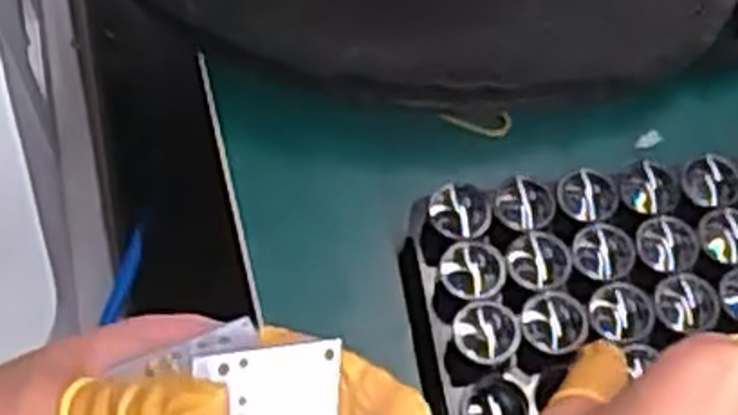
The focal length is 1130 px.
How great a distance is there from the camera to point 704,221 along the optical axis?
15.84 inches

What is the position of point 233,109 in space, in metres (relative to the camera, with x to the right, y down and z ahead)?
(-0.054, -0.039, 0.454)

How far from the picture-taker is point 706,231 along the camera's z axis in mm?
401

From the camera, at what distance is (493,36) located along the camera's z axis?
0.45 meters

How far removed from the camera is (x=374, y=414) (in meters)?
0.30

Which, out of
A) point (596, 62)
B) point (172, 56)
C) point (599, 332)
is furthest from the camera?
point (172, 56)

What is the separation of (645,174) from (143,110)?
1.978 feet

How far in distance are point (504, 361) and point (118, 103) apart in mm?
629

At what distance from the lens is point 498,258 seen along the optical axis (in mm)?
390

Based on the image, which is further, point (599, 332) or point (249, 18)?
point (249, 18)

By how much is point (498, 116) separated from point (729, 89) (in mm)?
97

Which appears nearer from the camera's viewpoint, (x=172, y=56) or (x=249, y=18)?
(x=249, y=18)

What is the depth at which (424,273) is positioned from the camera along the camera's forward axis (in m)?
0.40

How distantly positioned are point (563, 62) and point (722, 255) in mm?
97

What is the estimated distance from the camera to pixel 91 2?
2.913ft

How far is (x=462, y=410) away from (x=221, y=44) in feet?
0.55

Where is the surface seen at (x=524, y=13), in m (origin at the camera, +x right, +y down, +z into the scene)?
(0.062, -0.077, 0.449)

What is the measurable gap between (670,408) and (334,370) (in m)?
0.09

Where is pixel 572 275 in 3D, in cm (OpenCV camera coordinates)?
(7.1, 2.4, 39.2)

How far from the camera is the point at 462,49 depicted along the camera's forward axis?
1.453 ft

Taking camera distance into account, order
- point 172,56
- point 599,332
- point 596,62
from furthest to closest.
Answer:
point 172,56 → point 596,62 → point 599,332

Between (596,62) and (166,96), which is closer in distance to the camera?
(596,62)

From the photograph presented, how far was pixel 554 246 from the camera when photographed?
1.302ft
